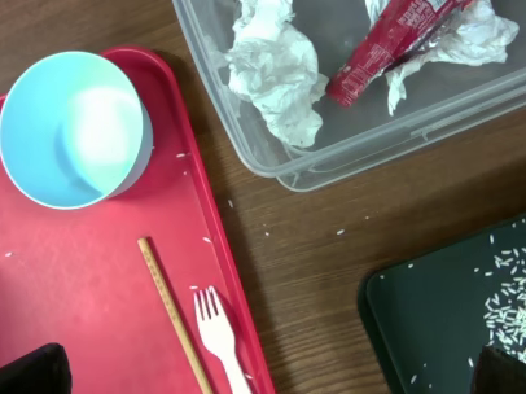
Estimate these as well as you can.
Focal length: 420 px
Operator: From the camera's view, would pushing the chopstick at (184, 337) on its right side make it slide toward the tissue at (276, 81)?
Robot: No
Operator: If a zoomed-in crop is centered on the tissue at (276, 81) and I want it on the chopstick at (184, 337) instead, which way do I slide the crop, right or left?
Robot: Left
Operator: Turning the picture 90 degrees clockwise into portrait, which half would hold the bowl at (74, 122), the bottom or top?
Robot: Top
